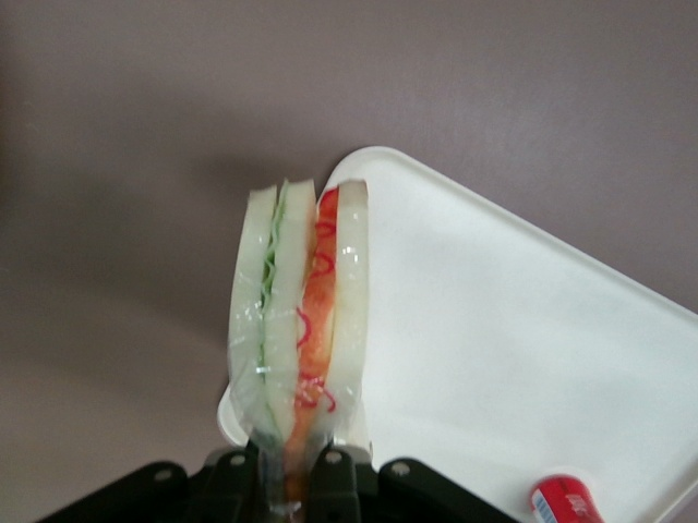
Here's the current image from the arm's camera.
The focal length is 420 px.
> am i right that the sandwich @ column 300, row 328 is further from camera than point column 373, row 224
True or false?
false
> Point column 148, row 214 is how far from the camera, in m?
Its depth is about 0.299 metres.
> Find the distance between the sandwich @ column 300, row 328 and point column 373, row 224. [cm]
Estimated: 18.5 centimetres.
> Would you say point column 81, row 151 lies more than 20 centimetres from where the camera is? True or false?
true
